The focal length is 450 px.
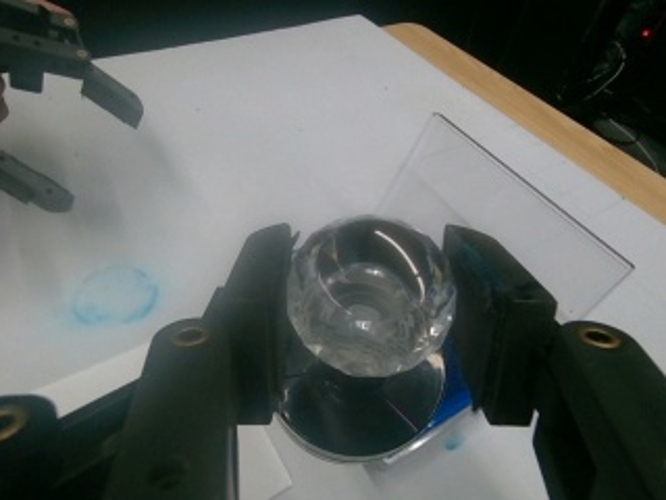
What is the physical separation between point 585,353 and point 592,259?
0.169m

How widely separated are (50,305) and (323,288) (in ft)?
0.784

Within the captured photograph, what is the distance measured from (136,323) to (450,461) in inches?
7.37

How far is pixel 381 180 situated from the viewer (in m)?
0.368

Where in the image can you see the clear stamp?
(369, 298)

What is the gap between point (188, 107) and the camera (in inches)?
16.13

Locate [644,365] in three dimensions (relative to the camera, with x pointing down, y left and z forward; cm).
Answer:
(1.7, -4.5, 6.5)

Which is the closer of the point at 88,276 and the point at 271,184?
the point at 88,276

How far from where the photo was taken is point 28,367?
0.236 m

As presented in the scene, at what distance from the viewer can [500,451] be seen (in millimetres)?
231

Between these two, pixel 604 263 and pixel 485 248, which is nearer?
pixel 485 248

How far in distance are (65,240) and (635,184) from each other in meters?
0.485

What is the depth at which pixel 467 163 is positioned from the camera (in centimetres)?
25.7

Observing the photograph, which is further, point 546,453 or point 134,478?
point 546,453

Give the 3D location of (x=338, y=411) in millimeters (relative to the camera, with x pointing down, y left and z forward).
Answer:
(39, -1, 109)

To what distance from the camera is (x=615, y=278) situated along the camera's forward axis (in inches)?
8.14

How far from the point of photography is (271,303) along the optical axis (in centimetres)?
8.2

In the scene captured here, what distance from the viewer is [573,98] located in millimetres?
1698
